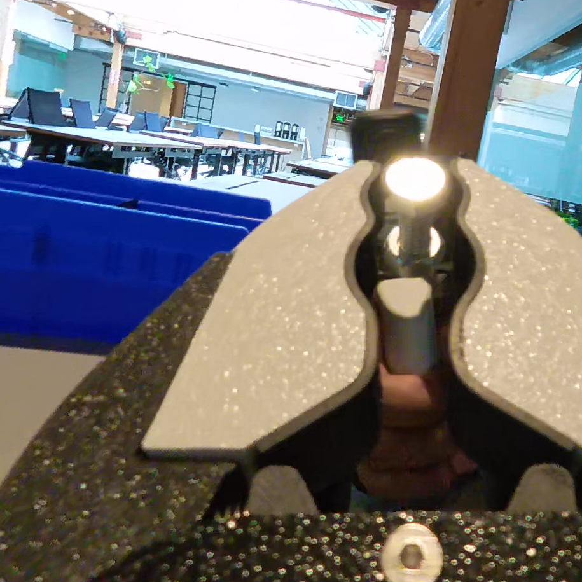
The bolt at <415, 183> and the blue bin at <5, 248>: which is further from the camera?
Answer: My answer is the blue bin.
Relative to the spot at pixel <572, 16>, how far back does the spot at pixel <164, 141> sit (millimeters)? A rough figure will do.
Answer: Approximately 1313 mm.
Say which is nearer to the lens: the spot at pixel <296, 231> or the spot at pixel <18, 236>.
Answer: The closer one is the spot at pixel <296, 231>.
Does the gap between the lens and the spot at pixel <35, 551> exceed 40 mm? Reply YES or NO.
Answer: YES
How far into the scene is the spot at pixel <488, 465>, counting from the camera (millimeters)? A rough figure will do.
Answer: It's 76 mm away.
